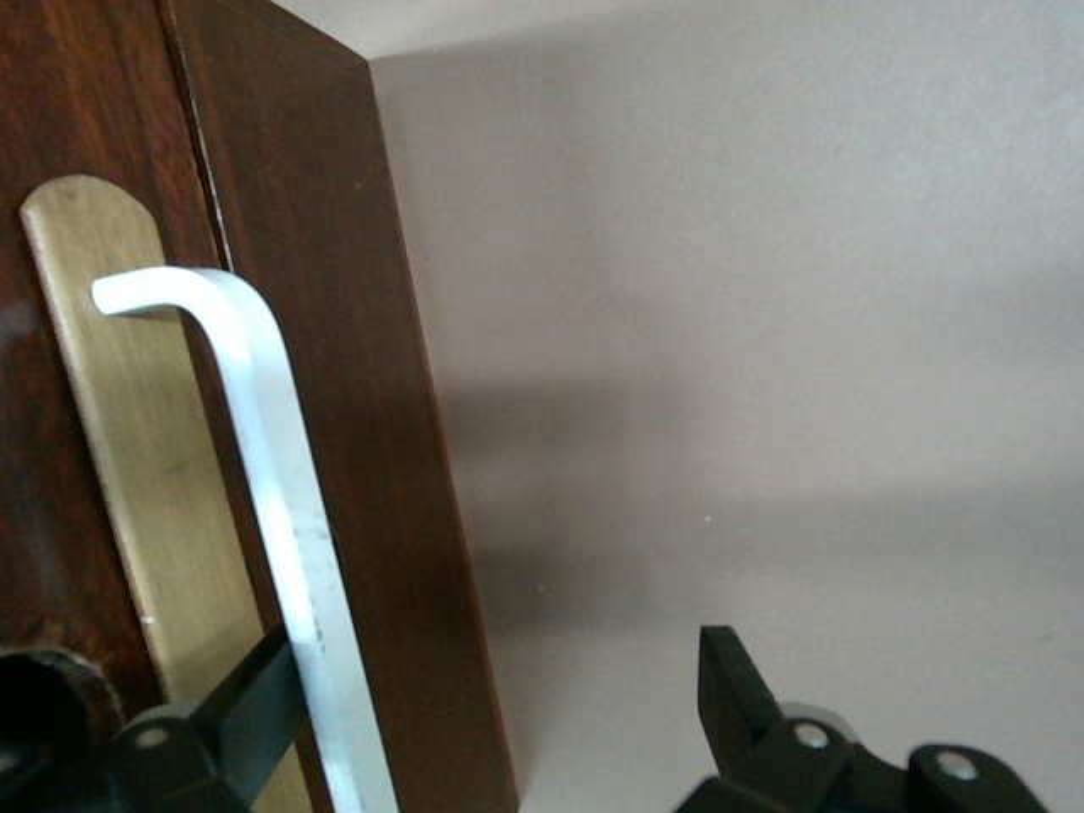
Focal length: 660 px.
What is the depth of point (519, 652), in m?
0.30
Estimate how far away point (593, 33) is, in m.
0.24
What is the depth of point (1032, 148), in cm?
21.4
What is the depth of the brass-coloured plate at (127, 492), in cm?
14.0
